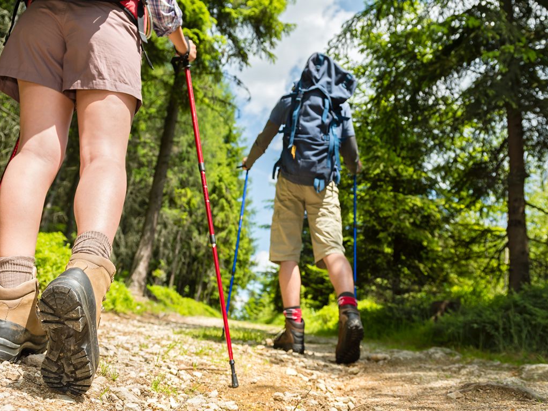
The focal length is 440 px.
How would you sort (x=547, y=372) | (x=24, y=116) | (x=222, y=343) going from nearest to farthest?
(x=24, y=116), (x=547, y=372), (x=222, y=343)

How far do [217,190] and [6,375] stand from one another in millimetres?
21232

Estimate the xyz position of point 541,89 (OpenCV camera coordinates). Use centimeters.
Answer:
(373, -162, 610)

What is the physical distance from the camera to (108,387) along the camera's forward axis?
5.88 ft

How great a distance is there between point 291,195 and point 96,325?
8.83 feet

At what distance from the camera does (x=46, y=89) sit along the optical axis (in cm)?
189

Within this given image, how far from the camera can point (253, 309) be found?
29476mm

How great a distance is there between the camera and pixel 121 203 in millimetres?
1764

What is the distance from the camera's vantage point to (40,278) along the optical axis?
187 inches

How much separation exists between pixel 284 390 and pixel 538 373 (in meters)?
1.61

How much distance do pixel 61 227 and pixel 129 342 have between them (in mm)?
16165

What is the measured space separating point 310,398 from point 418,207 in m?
8.80

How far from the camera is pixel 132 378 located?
6.78ft

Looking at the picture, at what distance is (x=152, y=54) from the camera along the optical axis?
9.61m

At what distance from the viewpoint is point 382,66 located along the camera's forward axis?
775 centimetres

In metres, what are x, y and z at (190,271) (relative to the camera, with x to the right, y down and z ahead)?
(-5.34, 4.22, 28.33)

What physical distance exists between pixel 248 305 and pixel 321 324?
18937 mm

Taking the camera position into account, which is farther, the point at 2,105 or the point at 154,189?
the point at 2,105

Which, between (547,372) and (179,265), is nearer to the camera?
(547,372)

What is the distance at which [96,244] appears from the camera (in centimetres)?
162

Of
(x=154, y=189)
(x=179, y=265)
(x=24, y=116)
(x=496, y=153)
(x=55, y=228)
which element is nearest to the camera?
(x=24, y=116)

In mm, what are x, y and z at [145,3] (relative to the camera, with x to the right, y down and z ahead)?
(-615, -970, 2134)

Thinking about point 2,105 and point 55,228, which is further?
point 55,228
